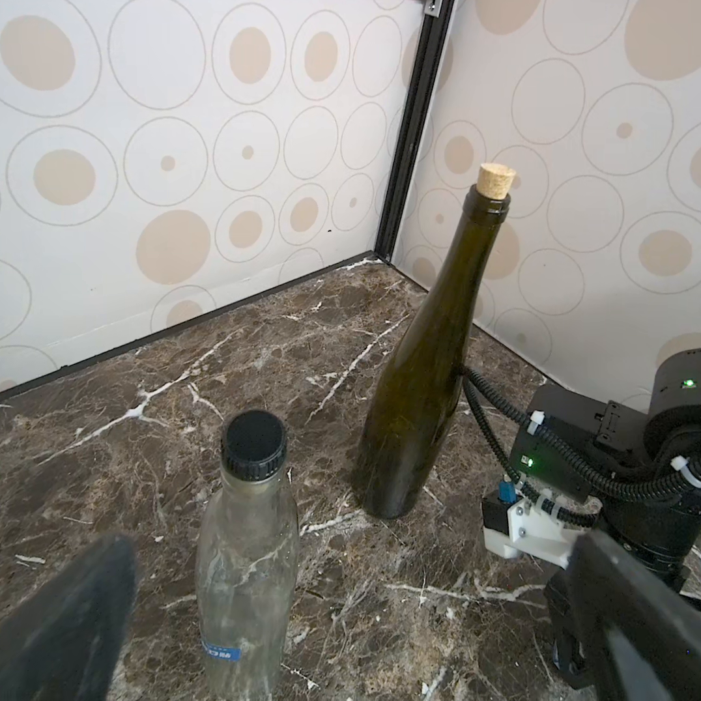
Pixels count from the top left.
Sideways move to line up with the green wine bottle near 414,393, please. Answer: right: 5.3 cm
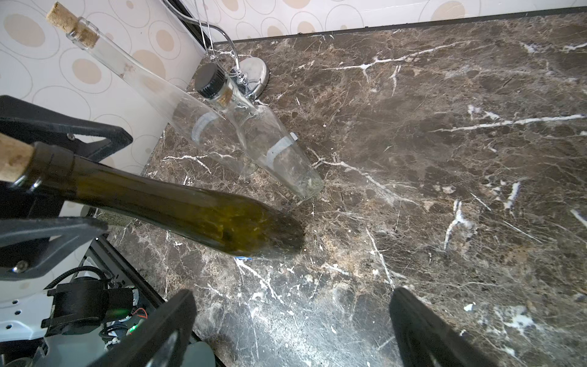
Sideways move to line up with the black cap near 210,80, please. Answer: left: 7.1 cm
